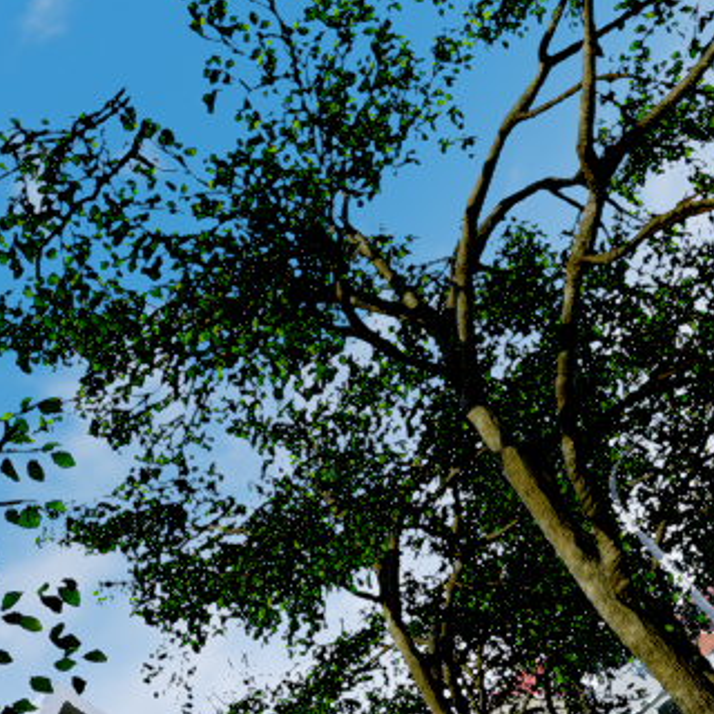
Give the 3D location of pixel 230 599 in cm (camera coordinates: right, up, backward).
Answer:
(-231, -461, -1335)

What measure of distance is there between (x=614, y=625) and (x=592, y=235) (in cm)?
448

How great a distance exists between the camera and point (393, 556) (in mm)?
16414

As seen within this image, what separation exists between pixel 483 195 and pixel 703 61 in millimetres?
5185

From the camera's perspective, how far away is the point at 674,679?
24.1 ft

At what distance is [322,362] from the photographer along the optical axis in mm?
7917

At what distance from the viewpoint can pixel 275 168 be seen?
8.32 meters

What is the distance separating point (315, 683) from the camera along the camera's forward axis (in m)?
17.4

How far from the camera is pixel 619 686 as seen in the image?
197ft

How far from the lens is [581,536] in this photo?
8.29 m

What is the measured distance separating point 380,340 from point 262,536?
6.52 meters

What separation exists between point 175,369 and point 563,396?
6.03 meters

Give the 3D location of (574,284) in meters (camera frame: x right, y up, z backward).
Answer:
(2.25, 0.72, -7.21)

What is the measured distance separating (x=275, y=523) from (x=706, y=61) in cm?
1205

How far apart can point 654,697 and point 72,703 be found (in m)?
63.0

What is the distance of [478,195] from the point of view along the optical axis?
10608mm

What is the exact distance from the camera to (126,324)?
25.8 feet

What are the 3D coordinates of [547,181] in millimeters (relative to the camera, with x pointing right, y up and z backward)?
(3770, 3343, -13908)
